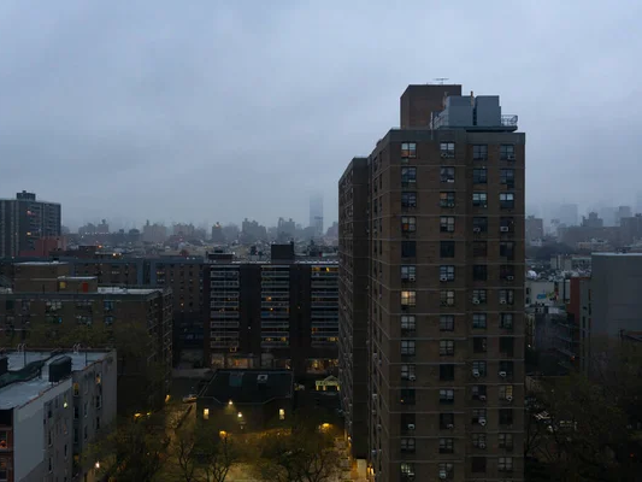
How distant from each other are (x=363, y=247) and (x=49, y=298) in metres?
35.0

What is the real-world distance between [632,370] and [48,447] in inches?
1579

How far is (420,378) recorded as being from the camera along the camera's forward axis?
3029 cm

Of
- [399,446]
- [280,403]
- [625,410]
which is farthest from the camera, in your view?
[280,403]

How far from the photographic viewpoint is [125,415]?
1836 inches

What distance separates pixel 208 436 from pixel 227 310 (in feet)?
152

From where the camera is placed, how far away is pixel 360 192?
40.7 m

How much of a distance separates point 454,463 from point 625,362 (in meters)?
17.8

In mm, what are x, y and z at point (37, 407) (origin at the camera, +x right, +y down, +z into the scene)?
(-18072, 10651, 31682)

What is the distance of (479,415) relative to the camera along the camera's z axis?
30.7m

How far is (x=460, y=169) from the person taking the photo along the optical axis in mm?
30315

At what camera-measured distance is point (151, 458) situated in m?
35.8

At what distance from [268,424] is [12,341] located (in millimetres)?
27843

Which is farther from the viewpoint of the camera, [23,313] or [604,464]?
[23,313]

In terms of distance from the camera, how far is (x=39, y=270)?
5698cm

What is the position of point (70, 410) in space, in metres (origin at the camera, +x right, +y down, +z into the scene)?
(-18.37, 12.41, 36.46)

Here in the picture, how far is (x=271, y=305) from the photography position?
79727 millimetres

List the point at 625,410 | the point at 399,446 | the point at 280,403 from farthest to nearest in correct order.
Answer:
the point at 280,403, the point at 625,410, the point at 399,446

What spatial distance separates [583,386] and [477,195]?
611 inches

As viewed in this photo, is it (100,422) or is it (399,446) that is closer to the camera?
(399,446)

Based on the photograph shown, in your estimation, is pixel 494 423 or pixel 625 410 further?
pixel 625 410

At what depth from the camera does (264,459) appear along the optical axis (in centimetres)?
3760

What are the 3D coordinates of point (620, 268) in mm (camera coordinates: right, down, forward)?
(31189, 2817, 53600)
